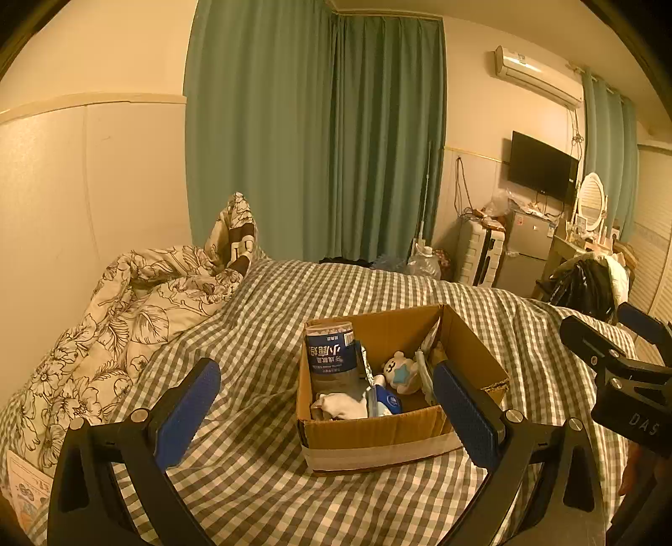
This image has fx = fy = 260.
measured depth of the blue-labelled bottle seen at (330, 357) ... 30.4 cm
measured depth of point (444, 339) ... 36.3 cm
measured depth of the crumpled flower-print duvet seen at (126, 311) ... 40.9 cm
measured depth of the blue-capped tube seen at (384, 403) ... 28.6 cm
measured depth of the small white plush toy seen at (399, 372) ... 33.5 cm
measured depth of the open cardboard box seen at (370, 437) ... 20.2 cm
